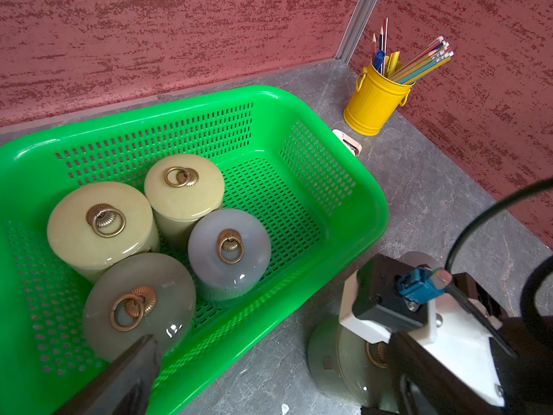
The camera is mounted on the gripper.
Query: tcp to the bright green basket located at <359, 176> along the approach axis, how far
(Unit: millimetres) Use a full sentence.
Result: Depth-wise, along the approach, the bright green basket located at <359, 176> lies in front of the fingers by 244 millimetres.
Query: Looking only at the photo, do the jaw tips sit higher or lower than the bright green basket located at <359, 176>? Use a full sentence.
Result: The jaw tips are lower in the photo.
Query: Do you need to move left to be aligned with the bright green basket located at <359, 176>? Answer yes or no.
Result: no
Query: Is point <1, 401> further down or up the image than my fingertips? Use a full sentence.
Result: Point <1, 401> is further down in the image.
